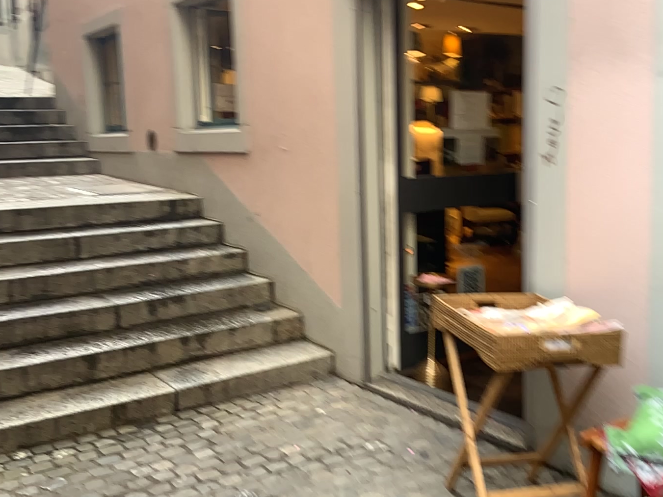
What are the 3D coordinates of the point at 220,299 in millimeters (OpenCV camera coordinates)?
(-675, 308, 4798)

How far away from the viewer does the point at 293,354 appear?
14.4 feet

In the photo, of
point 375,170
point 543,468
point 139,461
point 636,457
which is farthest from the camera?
point 375,170

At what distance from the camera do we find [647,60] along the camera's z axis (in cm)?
274

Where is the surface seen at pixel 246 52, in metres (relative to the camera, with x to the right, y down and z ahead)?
(-0.54, -1.24, 4.95)

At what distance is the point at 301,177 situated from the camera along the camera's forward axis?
468 centimetres

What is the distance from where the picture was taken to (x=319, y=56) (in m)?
4.45

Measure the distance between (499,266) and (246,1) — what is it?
226 cm

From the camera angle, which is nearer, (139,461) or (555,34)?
(555,34)

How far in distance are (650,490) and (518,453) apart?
1.11 m

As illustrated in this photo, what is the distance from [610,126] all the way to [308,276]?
2.26 m

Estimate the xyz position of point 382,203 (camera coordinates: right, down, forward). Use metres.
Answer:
(0.27, -0.24, 4.19)

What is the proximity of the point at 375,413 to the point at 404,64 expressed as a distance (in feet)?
5.97

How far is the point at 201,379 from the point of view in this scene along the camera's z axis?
406cm

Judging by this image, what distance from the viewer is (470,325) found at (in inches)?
104

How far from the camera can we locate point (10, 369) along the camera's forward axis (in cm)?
398

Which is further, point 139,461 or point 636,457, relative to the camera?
point 139,461

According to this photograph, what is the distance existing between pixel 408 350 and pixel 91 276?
1952 millimetres

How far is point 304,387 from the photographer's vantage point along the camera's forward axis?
4.37 meters

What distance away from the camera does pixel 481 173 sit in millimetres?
4823

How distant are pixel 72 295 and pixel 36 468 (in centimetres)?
149

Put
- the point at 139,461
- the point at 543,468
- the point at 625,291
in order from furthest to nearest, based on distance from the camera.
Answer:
the point at 139,461 > the point at 543,468 > the point at 625,291

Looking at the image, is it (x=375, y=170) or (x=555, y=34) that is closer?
(x=555, y=34)
